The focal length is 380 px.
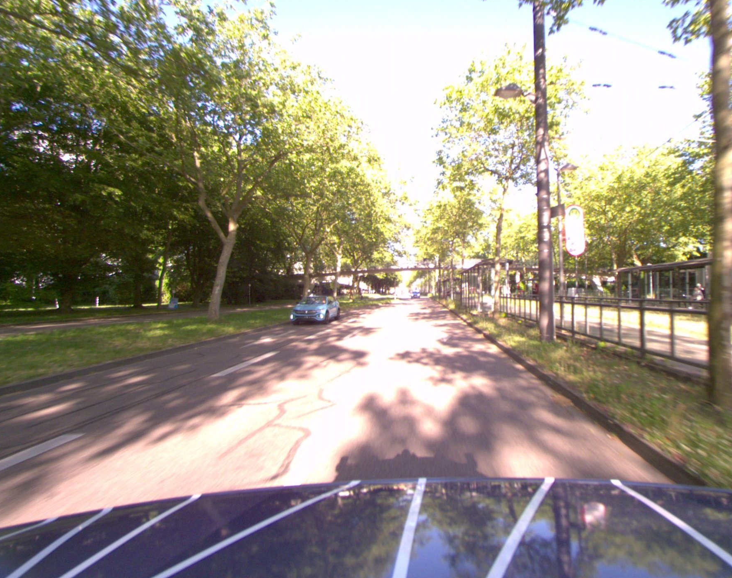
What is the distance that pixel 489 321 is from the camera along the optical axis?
1442 cm

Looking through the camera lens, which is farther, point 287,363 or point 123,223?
point 123,223

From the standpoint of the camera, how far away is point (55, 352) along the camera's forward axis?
10.7m

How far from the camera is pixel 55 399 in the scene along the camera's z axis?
7492 mm

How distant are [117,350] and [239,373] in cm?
523

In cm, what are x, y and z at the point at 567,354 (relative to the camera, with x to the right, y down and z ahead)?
(438, 141, 753)

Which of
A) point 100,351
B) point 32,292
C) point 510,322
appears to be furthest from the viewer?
point 32,292

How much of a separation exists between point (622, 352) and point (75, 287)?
2444 centimetres

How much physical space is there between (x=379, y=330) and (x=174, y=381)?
29.2ft

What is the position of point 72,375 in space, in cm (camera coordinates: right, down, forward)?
(-597, 181, 892)

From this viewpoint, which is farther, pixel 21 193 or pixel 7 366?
pixel 21 193

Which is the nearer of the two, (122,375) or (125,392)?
(125,392)

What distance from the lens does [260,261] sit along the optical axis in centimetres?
4456

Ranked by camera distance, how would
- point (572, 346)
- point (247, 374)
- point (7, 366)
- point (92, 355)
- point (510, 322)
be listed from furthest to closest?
point (510, 322) > point (92, 355) > point (7, 366) > point (247, 374) > point (572, 346)

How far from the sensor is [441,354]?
31.2 feet

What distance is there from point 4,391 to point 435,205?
2681cm

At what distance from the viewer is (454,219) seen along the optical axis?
29.7 m

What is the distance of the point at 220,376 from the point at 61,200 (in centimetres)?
2037

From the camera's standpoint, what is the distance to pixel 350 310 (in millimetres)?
33409

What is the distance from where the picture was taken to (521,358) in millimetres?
7496

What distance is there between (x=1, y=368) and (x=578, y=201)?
31.0 metres

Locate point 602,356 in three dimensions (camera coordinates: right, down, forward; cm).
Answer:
(447, 128, 646)

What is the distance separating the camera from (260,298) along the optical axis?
49.5 m
